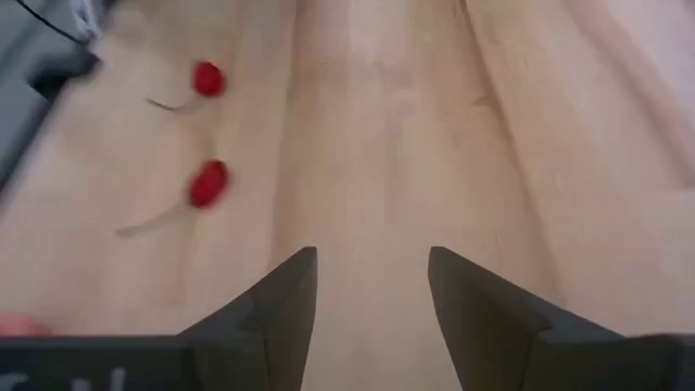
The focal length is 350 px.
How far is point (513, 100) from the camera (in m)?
0.217
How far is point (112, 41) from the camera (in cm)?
32.7
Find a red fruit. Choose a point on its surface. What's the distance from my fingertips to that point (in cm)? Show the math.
Where the fingertips would meet: at (378, 257), depth ≈ 10.9 cm
Red fruit: at (211, 180), depth ≈ 20.7 cm
Ahead = object depth − fingertip depth = 20.7 − 10.9 = 9.8 cm
Right of the fingertips ≈ -8.9 cm
Down from the fingertips ≈ -2.8 cm
Distance = √(ahead² + right² + down²) = √(9.8² + (-8.9)² + (-2.8)²) = 13.5 cm
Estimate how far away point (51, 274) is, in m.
0.201
